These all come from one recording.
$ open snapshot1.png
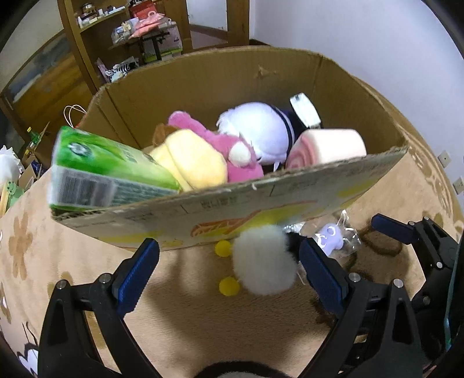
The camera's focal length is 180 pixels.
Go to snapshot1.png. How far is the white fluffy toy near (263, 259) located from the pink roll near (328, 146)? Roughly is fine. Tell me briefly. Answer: Around 91 millimeters.
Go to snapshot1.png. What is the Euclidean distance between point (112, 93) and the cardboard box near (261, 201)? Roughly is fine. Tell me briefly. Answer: Roughly 176 millimeters.
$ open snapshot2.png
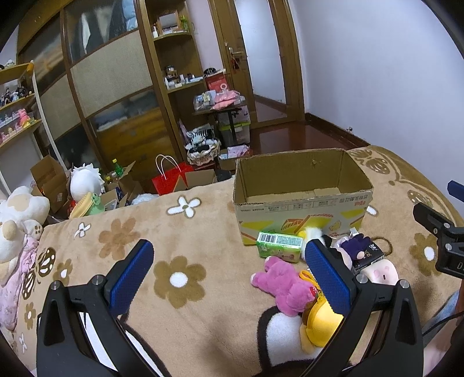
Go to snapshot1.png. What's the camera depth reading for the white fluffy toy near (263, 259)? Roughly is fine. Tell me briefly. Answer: It's roughly 115 millimeters from the lens.
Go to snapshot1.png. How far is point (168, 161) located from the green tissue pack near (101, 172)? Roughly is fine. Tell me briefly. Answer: My estimate is 50 millimeters.
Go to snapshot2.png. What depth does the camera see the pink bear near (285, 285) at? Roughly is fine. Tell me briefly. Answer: It's about 223 millimeters away.
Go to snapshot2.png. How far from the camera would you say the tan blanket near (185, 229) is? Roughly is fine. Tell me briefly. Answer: The camera is 402 millimeters from the tan blanket near (185, 229).
